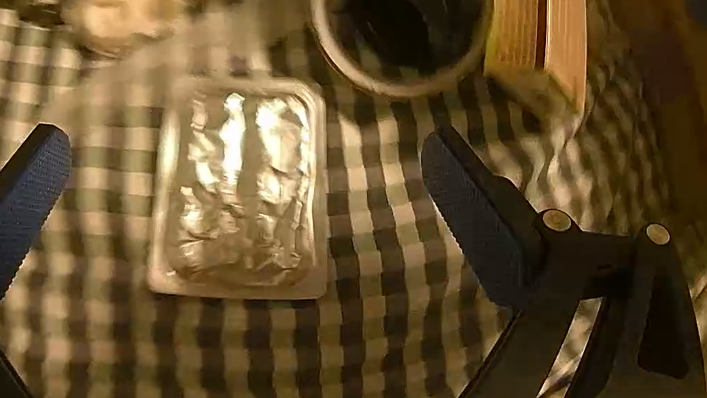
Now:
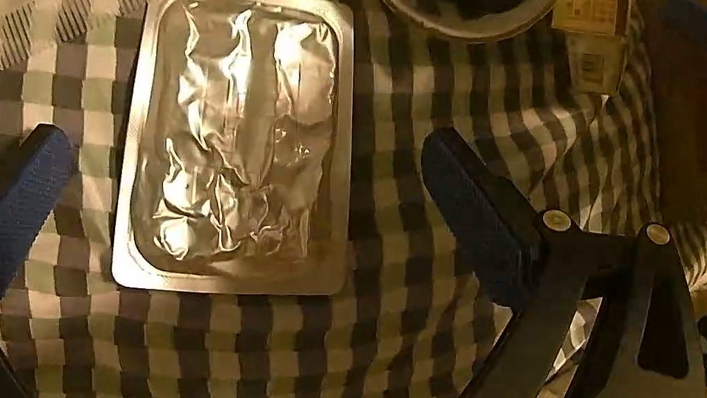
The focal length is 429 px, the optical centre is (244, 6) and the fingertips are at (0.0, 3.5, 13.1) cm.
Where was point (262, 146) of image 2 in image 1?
[254, 189]
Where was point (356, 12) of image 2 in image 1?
[325, 86]
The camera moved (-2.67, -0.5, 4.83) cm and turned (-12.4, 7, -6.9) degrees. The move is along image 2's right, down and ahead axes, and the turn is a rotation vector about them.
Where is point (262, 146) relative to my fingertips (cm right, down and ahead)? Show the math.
Same point in image 1: (254, 189)
Lens distortion: small
Without the rotation = (254, 189) rotated by (12.4, -7, 6.9) degrees = (187, 85)
Parallax in x = 187 - 262 = -75 px
Pixels from centre = 187 - 244 = -57 px
Depth = (focal length * move right - pixels from centre * move ahead) / parallax = (429 * (-2.67) - (-57) * 4.83) / (-75) = (-1145.43 - (-275.31)) / (-75) = -870.12 / (-75) = 11.6 cm
Right of the camera: about 0.5 cm
Down from the camera: about 4.0 cm
Offset = (right, down, depth) - fingertips = (0.5, 4.0, 11.6) - (0.0, 3.5, 13.1) = (0.5, 0.5, -1.5) cm
Between the fingers? yes
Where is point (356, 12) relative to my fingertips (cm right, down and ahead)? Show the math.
Same point in image 1: (325, 86)
Lens distortion: small
Without the rotation = (325, 86) rotated by (12.4, -7, 6.9) degrees = (266, -2)
Parallax in x = 266 - 356 = -90 px
Pixels from centre = 266 - 244 = 22 px
Depth = (focal length * move right - pixels from centre * move ahead) / parallax = (429 * (-2.67) - 22 * 4.83) / (-90) = (-1145.43 - 106.26) / (-90) = -1251.69 / (-90) = 13.9 cm
Right of the camera = (x - centre x) * depth / focal length = (356 - 244) * 13.9 / 429 = 3.6 cm
Down from the camera = (y - centre y) * depth / focal length = (12 - 6) * 13.9 / 429 = 0.2 cm
Offset = (right, down, depth) - fingertips = (3.6, 0.2, 13.9) - (0.0, 3.5, 13.1) = (3.6, -3.3, 0.8) cm
Between the fingers? no
